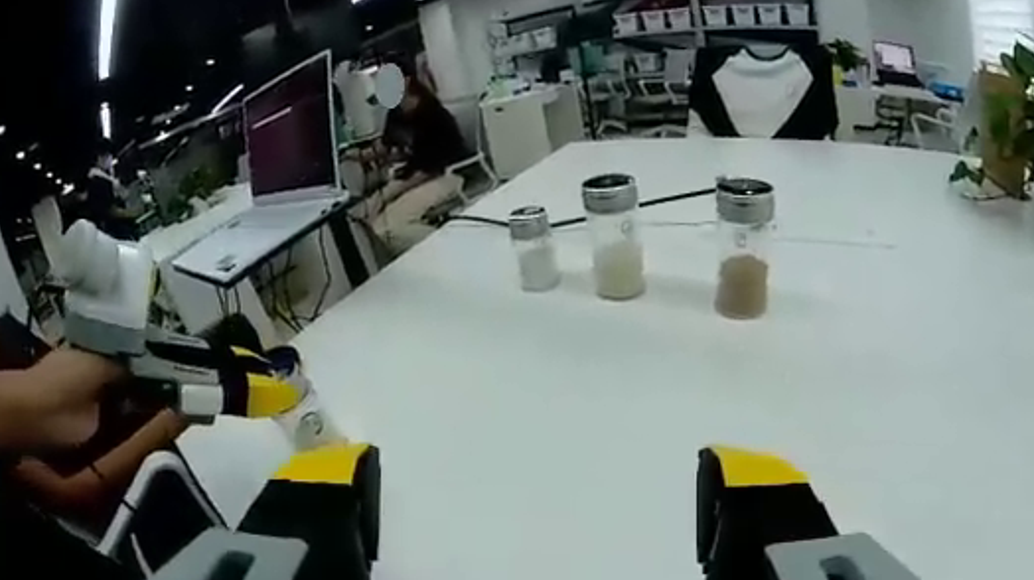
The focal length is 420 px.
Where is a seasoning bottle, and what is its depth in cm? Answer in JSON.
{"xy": [610, 196], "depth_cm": 38.9}
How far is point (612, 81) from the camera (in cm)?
436.5
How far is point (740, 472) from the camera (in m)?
0.087
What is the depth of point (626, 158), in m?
0.940
